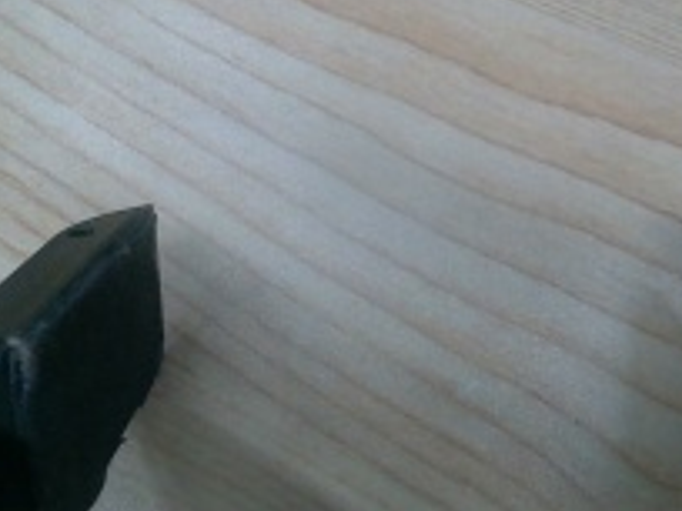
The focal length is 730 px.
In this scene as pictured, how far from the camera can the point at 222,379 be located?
0.10m

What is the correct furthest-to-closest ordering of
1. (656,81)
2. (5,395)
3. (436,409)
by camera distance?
1. (656,81)
2. (436,409)
3. (5,395)

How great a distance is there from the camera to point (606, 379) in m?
0.10

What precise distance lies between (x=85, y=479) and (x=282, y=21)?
0.09 metres

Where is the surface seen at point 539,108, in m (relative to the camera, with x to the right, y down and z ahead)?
(0.034, -0.025, 0.121)

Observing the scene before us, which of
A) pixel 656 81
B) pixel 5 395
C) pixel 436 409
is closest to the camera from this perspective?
pixel 5 395

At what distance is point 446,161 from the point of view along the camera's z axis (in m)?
0.12

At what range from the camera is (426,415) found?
10.0 centimetres

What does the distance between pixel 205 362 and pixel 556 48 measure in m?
0.08

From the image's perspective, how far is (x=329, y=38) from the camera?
12.8cm

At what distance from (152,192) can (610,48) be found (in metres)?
0.08

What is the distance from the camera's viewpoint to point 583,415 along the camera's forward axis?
0.10m

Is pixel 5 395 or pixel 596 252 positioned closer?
pixel 5 395

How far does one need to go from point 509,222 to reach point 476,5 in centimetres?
4.5

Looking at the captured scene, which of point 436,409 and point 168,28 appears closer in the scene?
point 436,409

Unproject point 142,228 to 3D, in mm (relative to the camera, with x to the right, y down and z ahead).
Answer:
(-24, -3, 87)

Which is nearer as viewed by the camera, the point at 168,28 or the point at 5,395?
the point at 5,395

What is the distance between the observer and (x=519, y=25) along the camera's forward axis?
0.422 feet

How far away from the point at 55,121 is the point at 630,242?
9.6cm

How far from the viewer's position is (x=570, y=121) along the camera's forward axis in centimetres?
12.0

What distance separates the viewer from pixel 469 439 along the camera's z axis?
99mm

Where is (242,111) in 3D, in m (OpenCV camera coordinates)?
(-0.017, -0.024, 0.122)

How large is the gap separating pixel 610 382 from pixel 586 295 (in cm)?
1.3
